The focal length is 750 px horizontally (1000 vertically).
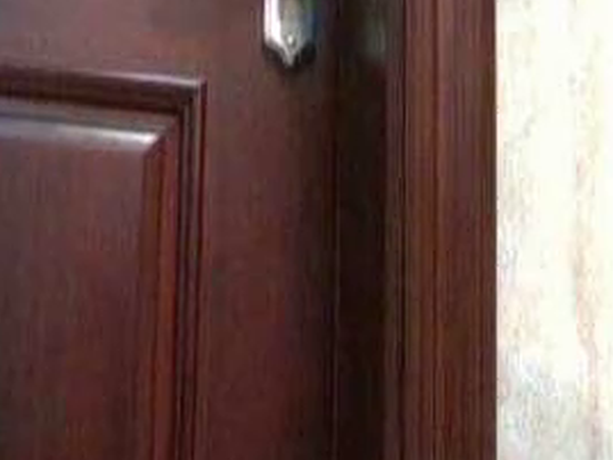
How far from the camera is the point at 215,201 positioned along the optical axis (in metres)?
0.60

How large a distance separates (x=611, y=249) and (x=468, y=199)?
0.13m

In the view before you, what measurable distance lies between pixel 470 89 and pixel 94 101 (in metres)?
0.28

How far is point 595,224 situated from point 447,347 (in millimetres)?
151

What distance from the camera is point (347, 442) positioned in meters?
0.58

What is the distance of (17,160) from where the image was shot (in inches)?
21.96

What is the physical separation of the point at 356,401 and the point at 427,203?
0.417 feet

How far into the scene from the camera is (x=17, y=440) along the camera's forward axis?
535 millimetres

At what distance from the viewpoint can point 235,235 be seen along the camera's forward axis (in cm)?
60.3

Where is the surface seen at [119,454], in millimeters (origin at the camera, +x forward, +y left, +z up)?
(558, 145, -130)

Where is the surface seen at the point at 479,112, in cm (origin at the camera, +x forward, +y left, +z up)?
(54.7, -12.0, 6.1)

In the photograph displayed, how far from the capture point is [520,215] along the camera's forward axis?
0.57 meters

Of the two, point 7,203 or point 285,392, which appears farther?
point 285,392

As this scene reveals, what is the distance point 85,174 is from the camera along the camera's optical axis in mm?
573

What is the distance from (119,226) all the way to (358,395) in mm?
211

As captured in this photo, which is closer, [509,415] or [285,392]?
[509,415]

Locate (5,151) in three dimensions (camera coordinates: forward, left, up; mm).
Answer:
(556, 232, 46)

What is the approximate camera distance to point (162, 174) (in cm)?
59.3

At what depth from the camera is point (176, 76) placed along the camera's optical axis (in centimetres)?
60.2

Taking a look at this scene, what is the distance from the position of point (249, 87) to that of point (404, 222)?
164 millimetres
